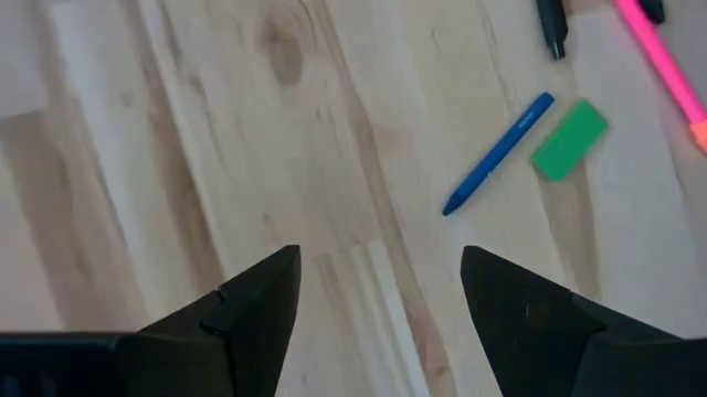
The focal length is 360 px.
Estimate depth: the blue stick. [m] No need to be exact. 0.20 m
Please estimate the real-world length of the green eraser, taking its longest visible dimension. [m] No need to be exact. 0.05 m
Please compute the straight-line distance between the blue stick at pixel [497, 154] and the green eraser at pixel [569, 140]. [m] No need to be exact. 0.04 m
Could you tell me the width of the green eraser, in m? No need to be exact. 0.02 m
